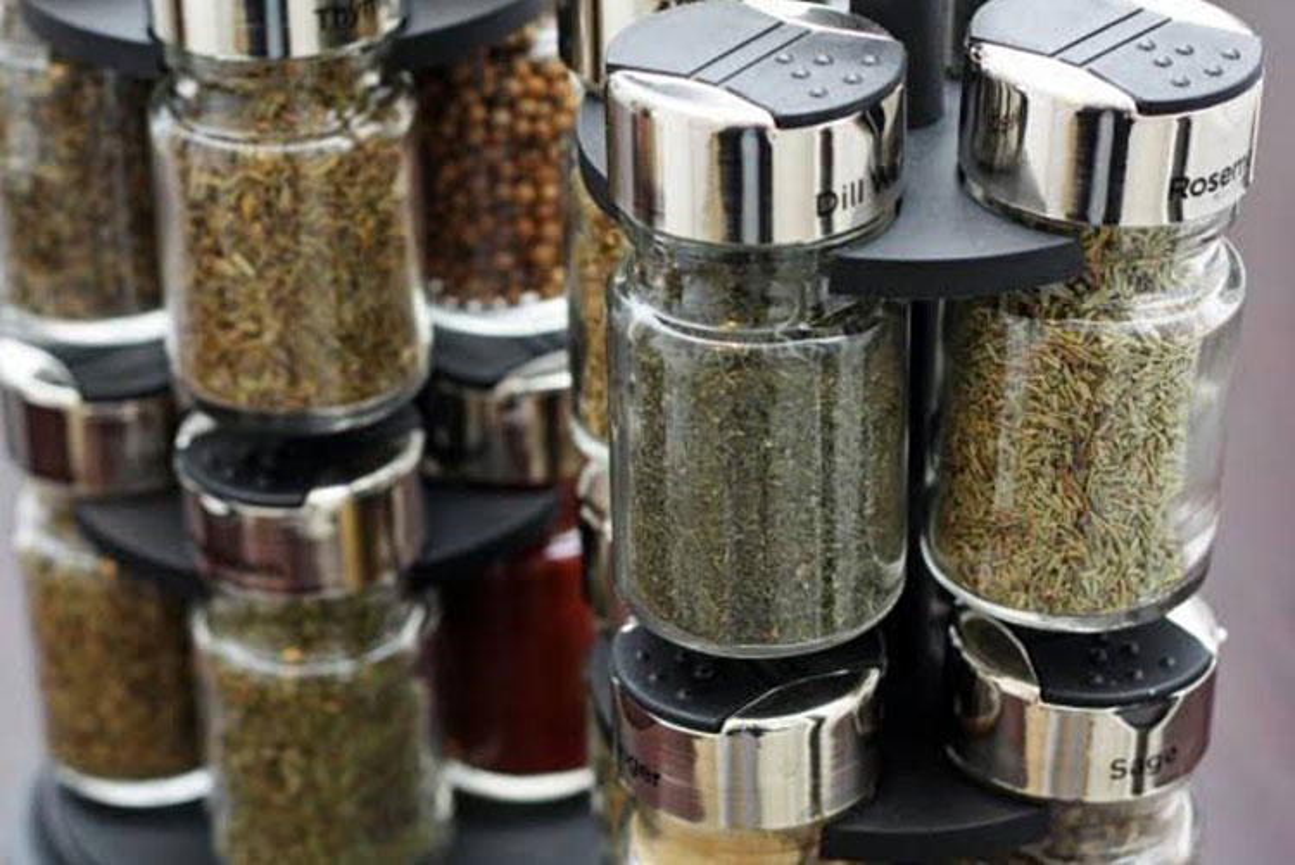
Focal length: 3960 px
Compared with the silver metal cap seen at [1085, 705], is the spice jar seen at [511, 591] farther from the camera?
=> Yes
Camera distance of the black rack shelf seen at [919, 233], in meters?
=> 0.601 meters
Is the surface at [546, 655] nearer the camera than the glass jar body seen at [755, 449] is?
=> No
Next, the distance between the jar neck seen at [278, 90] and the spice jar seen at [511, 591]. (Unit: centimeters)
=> 15.3 centimeters
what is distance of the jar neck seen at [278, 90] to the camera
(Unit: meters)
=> 0.676 meters
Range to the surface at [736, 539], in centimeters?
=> 61.1 centimeters
